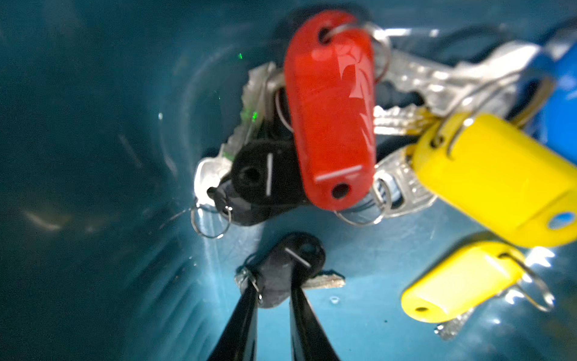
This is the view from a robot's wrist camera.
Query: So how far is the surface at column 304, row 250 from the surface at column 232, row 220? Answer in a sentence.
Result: The straight-line distance between the surface at column 304, row 250 and the surface at column 232, row 220 is 3.4 cm.
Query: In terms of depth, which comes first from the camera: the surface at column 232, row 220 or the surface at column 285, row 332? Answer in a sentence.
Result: From the camera's viewpoint, the closer of the surface at column 232, row 220 and the surface at column 285, row 332 is the surface at column 232, row 220.
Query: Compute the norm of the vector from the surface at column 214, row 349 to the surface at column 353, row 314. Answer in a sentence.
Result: A string stretched from the surface at column 214, row 349 to the surface at column 353, row 314 would measure 7.8 cm.
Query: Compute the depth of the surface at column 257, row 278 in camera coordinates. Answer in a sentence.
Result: Seen from the camera, the surface at column 257, row 278 lies at a depth of 9.9 cm.
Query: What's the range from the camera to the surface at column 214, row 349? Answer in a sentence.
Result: The distance between the lens and the surface at column 214, row 349 is 5.9 cm.
